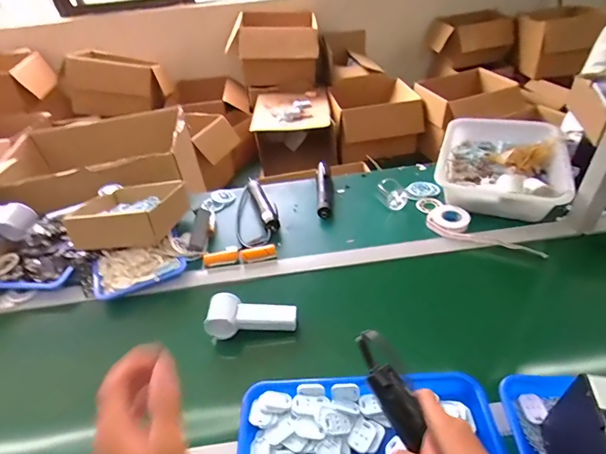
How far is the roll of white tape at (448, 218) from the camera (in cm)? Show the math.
Edges: (426, 218), (471, 218)
Actual span parallel to the image plane ≈ 9.9 cm
Span in pixels = 471 - 426 = 45 px
Focal length ≈ 380 px
Depth = focal length × actual span / span in pixels = 380 × 9.9 / 45 = 83.6 cm
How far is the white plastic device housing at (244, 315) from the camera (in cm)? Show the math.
Edges: (207, 312), (296, 330)
Actual span parallel to the image plane ≈ 15.6 cm
Span in pixels = √((296 - 207)² + (330 - 312)²) = 91 px
Depth = focal length × actual span / span in pixels = 380 × 15.6 / 91 = 65.1 cm
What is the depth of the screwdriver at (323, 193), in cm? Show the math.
Edges: (323, 161), (325, 219)
Actual span parallel to the image plane ≈ 14.6 cm
Span in pixels = √((325 - 323)² + (219 - 161)²) = 58 px
Depth = focal length × actual span / span in pixels = 380 × 14.6 / 58 = 95.7 cm
